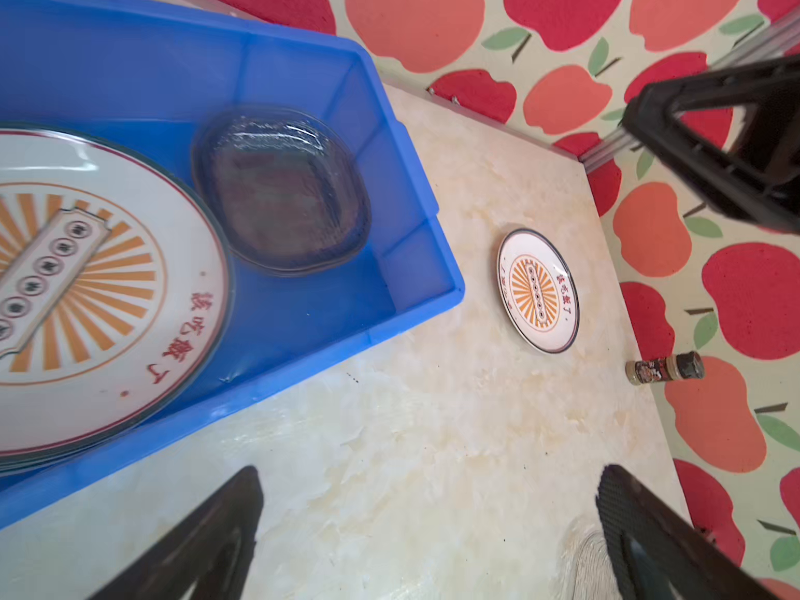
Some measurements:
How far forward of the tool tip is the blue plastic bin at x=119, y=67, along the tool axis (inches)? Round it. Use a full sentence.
The remaining forward travel before the fingers are even with the blue plastic bin at x=119, y=67 is 8 inches.

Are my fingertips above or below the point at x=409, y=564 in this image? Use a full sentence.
In the image, the fingertips are above the point at x=409, y=564.

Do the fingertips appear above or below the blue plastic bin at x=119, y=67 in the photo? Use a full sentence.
The fingertips appear below the blue plastic bin at x=119, y=67 in the photo.

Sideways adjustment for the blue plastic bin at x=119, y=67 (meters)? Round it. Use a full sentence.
The sideways correction needed to align the end effector with the blue plastic bin at x=119, y=67 is 0.21 meters to the left.

